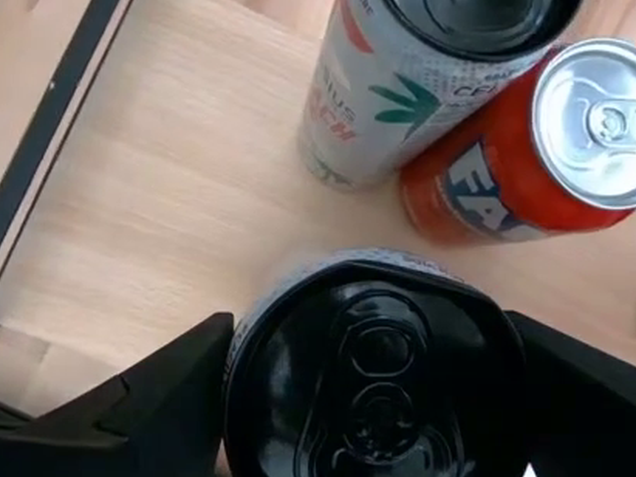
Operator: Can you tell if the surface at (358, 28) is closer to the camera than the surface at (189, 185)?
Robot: Yes
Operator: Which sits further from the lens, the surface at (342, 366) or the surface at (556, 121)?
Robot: The surface at (556, 121)
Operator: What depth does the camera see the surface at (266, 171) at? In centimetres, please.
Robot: 26.0 cm
